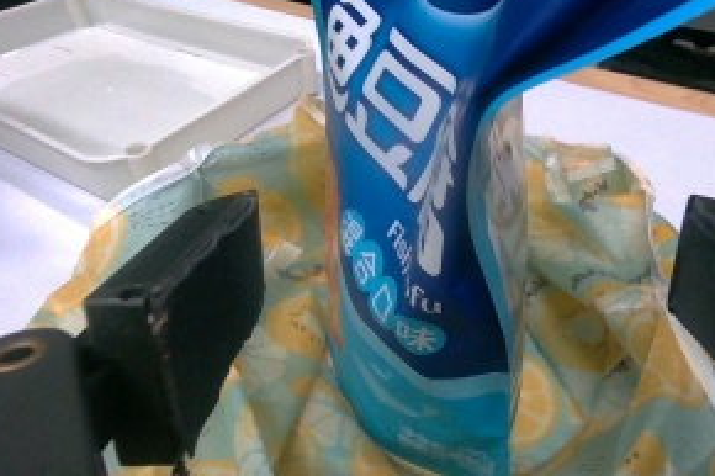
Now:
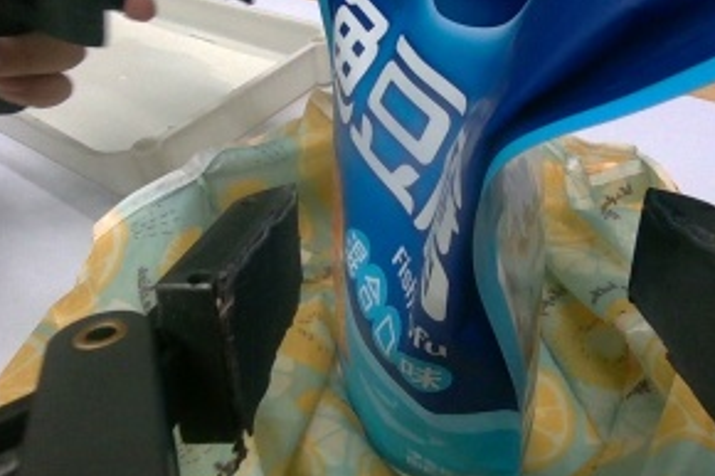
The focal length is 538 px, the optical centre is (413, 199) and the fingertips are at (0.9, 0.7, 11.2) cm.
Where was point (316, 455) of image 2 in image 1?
[311, 436]
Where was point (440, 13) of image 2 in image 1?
[430, 4]
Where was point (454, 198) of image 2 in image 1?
[450, 156]
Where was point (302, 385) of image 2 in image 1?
[295, 372]
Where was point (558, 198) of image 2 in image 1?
[538, 195]
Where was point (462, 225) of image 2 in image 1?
[457, 177]
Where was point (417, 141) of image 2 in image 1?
[410, 122]
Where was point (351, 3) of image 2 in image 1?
[344, 2]
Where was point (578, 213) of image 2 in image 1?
[557, 207]
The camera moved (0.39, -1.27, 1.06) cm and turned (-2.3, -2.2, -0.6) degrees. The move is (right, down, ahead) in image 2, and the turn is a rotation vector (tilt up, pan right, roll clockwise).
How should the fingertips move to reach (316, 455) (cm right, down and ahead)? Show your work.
Match in image 1: (311, 436)
Lens distortion: small
Corrected for the turn = (311, 436) rotated by (2.3, 2.2, 0.6) degrees = (331, 408)
Shift in y = 408 - 455 = -47 px
Pixels from centre = 408 - 199 = 209 px
Depth = (focal length * move down - pixels from centre * move ahead) / shift = (538 * (-1.27) - 209 * 1.06) / (-47) = (-683.26 - 221.54) / (-47) = -904.8 / (-47) = 19.3 cm
Right of the camera = (x - centre x) * depth / focal length = (316 - 413) * 19.3 / 538 = -3.5 cm
Down from the camera = (y - centre y) * depth / focal length = (455 - 199) * 19.3 / 538 = 9.2 cm
Offset = (right, down, depth) - fingertips = (-3.5, 9.2, 19.3) - (0.9, 0.7, 11.2) = (-4.4, 8.5, 8.1) cm
Is that point where the fingertips would close? no
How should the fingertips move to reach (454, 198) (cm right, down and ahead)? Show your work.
Match in image 1: (450, 156)
Lens distortion: small
Corrected for the turn = (450, 156) rotated by (2.3, 2.2, 0.6) degrees = (472, 134)
Shift in y = 134 - 198 = -64 px
Pixels from centre = 134 - 199 = -65 px
Depth = (focal length * move down - pixels from centre * move ahead) / shift = (538 * (-1.27) - (-65) * 1.06) / (-64) = (-683.26 - (-68.9)) / (-64) = -614.36 / (-64) = 9.6 cm
Right of the camera = (x - centre x) * depth / focal length = (454 - 413) * 9.6 / 538 = 0.7 cm
Down from the camera = (y - centre y) * depth / focal length = (198 - 199) * 9.6 / 538 = 0.0 cm
Offset = (right, down, depth) - fingertips = (0.7, 0.0, 9.6) - (0.9, 0.7, 11.2) = (-0.2, -0.7, -1.6) cm
Is that point where the fingertips would close? maybe
